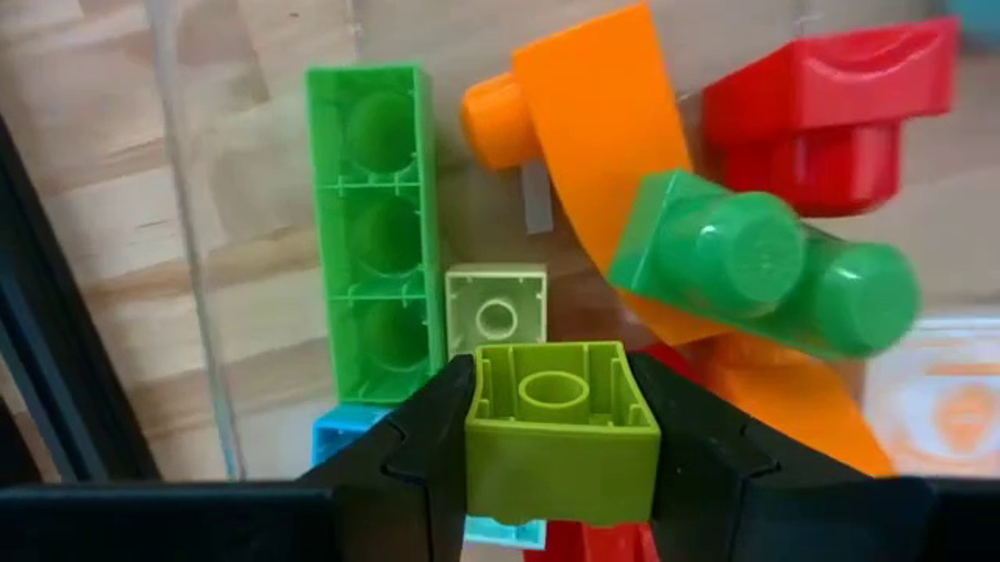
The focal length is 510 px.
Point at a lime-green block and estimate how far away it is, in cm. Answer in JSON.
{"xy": [525, 445], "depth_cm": 8.1}
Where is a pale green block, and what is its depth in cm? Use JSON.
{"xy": [494, 291], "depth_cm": 15.9}
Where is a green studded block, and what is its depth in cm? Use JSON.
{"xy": [369, 100], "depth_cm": 14.7}
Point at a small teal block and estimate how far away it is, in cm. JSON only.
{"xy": [349, 420], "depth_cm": 13.8}
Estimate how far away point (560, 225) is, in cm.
17.9
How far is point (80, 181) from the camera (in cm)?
19.3
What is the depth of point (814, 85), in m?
0.104
